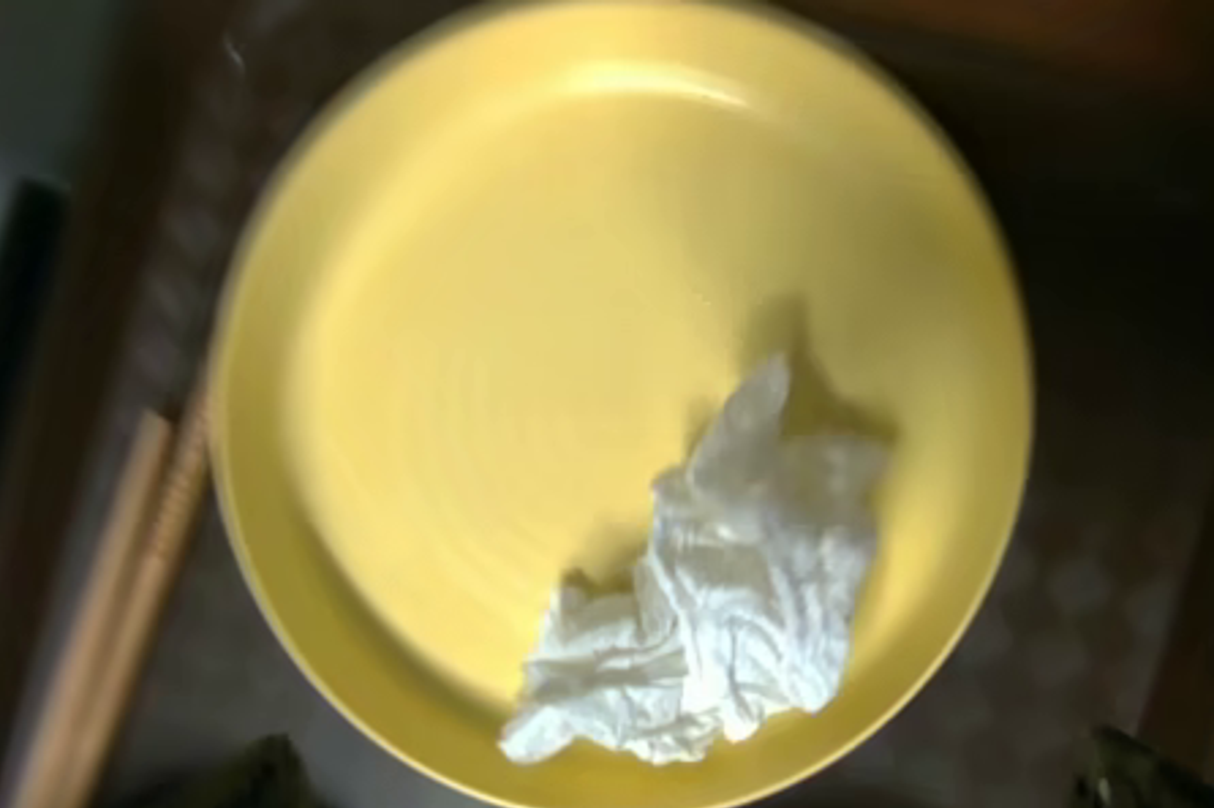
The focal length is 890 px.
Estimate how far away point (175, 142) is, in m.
0.232
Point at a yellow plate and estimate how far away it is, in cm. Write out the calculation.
Location: (621, 191)
Edges: (213, 410), (1030, 410)
Size in pixels = 1030 − 213 = 817 px
True size ≈ 19.0 cm
Distance from the camera = focal length × true size ÷ size in pixels = 890 × 19.0 ÷ 817 = 20.7 cm
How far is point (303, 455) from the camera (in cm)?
22.0
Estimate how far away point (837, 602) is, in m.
0.180
